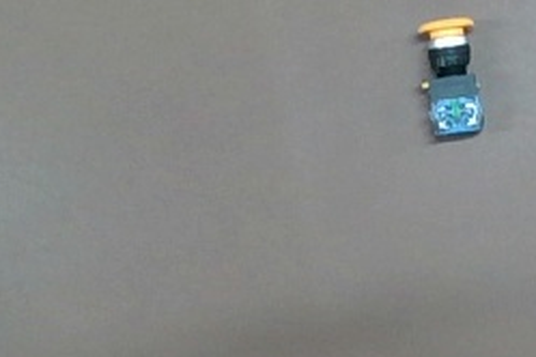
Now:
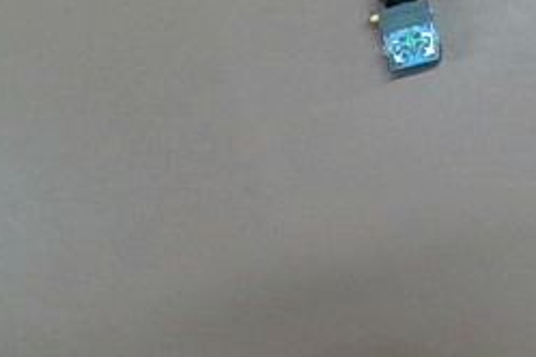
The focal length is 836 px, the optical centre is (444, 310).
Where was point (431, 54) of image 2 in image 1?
[473, 125]
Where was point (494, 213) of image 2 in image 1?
[512, 278]
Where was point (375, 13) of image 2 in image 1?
[426, 81]
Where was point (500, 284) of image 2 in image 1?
[510, 345]
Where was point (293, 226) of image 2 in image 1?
[323, 266]
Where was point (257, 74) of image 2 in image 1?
[309, 122]
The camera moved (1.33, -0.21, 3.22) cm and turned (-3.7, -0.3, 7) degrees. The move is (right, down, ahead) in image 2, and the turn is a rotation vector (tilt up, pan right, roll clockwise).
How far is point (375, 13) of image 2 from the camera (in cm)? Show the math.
Same point in image 1: (426, 81)
Lens distortion: small
Without the rotation = (426, 81) rotated by (3.7, 0.3, -7) degrees = (398, 26)
Disparity in x = 398 − 375 = 23 px
Pixels from centre = 398 − 444 = -46 px
Depth = (focal length × move right − pixels from centre × move ahead) / disparity = (836 × 1.33 − (-46) × 3.22) / 23 = (1111.88 − (-148.12)) / 23 = 1260 / 23 = 54.8 cm
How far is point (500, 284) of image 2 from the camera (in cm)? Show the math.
Same point in image 1: (510, 345)
Lens distortion: small
Without the rotation = (510, 345) rotated by (3.7, 0.3, -7) degrees = (515, 283)
Disparity in x = 515 − 500 = 15 px
Pixels from centre = 515 − 444 = 71 px
Depth = (focal length × move right − pixels from centre × move ahead) / disparity = (836 × 1.33 − 71 × 3.22) / 15 = (1111.88 − 228.62) / 15 = 883.26 / 15 = 58.9 cm
